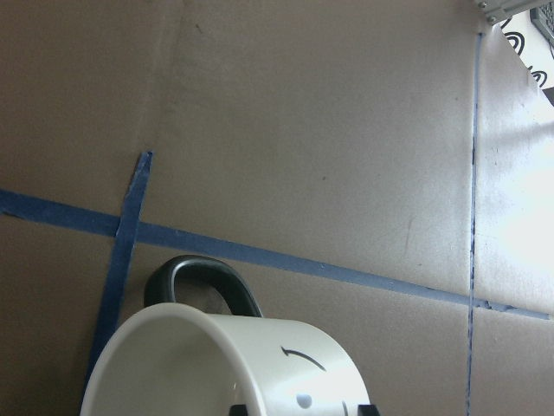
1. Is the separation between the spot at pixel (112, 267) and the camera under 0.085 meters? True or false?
false
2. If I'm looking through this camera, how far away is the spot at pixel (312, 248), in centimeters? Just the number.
27.9
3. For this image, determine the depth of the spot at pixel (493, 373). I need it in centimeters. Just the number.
48.1
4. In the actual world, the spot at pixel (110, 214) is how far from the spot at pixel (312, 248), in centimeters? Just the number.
14.0
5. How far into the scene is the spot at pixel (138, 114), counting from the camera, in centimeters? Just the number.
19.9
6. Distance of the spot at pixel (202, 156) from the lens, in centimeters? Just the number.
22.4
